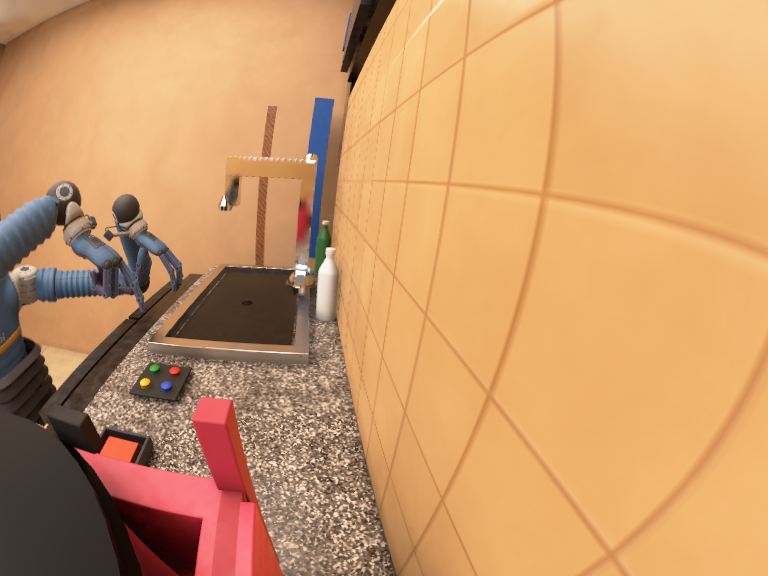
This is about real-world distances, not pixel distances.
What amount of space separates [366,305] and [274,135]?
1512mm

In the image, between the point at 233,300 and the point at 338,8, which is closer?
the point at 233,300

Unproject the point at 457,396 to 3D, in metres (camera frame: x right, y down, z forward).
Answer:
(0.054, 0.080, 0.210)

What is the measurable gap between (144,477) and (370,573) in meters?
0.328

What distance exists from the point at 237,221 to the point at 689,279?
1957 mm

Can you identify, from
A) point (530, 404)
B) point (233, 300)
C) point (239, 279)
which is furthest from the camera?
point (239, 279)

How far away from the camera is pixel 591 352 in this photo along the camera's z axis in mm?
102

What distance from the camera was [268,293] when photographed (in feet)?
3.865

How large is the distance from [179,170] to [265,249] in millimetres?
779

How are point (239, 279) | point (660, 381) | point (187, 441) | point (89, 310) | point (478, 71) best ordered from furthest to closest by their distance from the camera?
point (89, 310), point (239, 279), point (187, 441), point (478, 71), point (660, 381)

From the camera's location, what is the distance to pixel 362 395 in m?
0.557

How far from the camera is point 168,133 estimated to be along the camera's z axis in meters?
1.383

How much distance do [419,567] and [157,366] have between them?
699 millimetres

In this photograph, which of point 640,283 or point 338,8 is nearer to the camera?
point 640,283

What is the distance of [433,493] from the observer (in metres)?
0.227

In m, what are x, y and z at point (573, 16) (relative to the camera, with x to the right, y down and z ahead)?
(0.097, -0.138, 0.088)

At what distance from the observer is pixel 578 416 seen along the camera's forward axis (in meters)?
0.103

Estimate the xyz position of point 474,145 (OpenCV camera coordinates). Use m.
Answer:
(0.066, -0.105, 0.199)

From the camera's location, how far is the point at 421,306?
11.51 inches

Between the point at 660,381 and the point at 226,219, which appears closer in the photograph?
the point at 660,381

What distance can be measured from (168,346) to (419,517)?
0.754 metres

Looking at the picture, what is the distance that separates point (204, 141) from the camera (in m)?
1.470

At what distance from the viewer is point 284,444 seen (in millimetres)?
506
